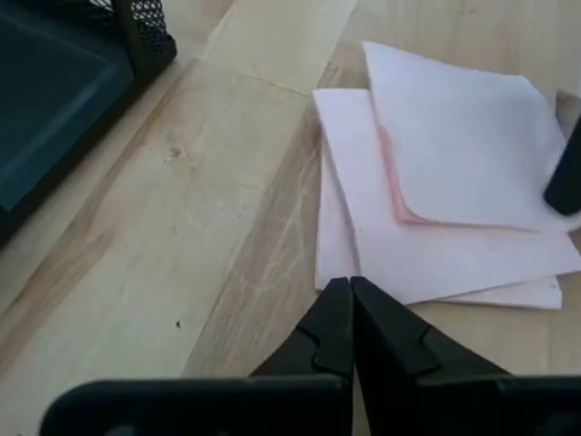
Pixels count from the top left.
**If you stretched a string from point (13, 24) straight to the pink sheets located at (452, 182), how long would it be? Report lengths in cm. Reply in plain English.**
Point (13, 24) and the pink sheets located at (452, 182) sit about 14.8 cm from each other.

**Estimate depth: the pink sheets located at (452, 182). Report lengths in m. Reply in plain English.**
The camera sees the pink sheets located at (452, 182) at a depth of 0.119 m.

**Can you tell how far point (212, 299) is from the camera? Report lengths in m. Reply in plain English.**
The distance between the lens and point (212, 299) is 0.098 m.

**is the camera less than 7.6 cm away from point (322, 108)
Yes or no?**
No.

